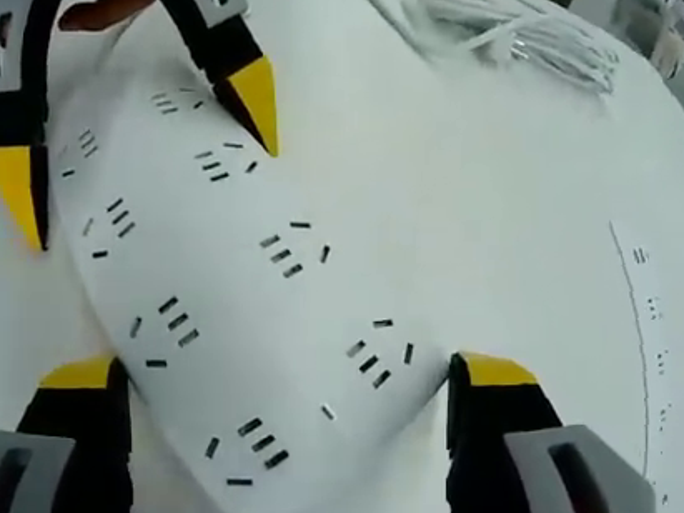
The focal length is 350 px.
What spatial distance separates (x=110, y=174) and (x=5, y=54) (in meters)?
0.071

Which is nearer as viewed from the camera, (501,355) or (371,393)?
(371,393)

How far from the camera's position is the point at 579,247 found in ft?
0.605

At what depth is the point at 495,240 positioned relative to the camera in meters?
0.172

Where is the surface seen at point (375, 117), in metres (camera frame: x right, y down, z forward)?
(0.021, -0.079, 0.192)

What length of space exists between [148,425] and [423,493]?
11.0 centimetres

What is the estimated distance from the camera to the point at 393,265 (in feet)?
0.509

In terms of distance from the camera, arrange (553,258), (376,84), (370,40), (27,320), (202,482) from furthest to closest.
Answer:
1. (370,40)
2. (376,84)
3. (553,258)
4. (27,320)
5. (202,482)

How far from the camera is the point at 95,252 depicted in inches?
4.23

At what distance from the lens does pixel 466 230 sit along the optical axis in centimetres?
17.1

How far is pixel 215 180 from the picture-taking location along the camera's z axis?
0.419 ft

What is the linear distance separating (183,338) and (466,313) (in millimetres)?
117

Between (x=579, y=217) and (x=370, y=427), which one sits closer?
(x=370, y=427)

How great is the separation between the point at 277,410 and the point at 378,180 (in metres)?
0.119

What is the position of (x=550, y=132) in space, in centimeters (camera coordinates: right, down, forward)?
(16.4, -8.7, 22.6)

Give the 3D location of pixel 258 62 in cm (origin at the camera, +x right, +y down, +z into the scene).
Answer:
(-3.5, -8.5, 13.5)

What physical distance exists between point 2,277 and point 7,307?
0.017 meters

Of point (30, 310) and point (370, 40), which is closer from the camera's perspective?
point (30, 310)

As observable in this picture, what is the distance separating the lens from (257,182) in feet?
0.440

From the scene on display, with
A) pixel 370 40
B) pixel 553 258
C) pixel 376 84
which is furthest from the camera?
pixel 370 40

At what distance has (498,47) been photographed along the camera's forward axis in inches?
9.21

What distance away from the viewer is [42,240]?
0.110 meters

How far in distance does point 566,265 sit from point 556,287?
1.8 centimetres
